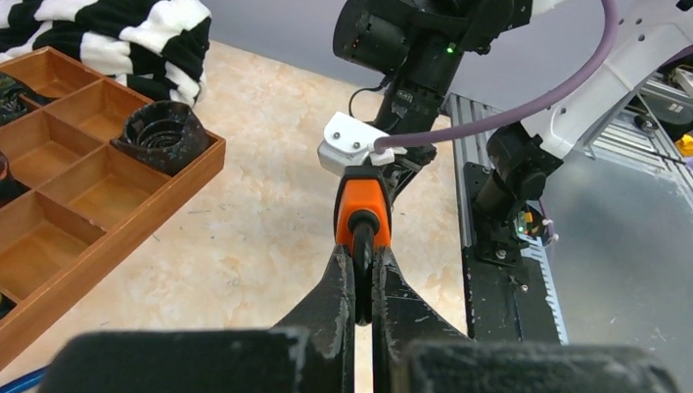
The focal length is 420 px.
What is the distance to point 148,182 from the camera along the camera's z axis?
0.47 meters

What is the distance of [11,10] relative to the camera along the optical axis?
0.60 metres

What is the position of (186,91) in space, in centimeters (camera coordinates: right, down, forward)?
(-21.9, -14.3, 59.0)

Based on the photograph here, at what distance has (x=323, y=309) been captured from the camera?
9.2 cm

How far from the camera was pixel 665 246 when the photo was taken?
691 millimetres

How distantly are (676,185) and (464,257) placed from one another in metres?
0.62

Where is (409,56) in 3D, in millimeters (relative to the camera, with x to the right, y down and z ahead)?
(57, -126, 380)

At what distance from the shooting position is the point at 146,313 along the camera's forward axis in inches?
15.73

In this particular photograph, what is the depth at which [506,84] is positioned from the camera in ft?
2.67

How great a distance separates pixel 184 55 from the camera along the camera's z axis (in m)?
0.60

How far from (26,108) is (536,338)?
0.63 m

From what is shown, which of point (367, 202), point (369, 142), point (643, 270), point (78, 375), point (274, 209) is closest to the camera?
point (78, 375)

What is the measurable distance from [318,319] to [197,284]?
38.0 cm

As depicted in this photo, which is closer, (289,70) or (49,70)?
(49,70)

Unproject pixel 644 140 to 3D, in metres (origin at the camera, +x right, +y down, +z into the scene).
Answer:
(0.702, -0.132, 0.958)

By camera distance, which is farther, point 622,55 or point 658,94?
point 658,94

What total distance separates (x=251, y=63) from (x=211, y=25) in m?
0.14

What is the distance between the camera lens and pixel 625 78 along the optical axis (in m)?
0.44

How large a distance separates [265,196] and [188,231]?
0.10 m

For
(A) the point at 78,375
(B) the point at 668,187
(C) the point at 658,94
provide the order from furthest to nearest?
(C) the point at 658,94, (B) the point at 668,187, (A) the point at 78,375

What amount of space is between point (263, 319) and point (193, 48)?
1.374ft

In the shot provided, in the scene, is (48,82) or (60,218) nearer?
(60,218)

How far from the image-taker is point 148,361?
1.32 inches
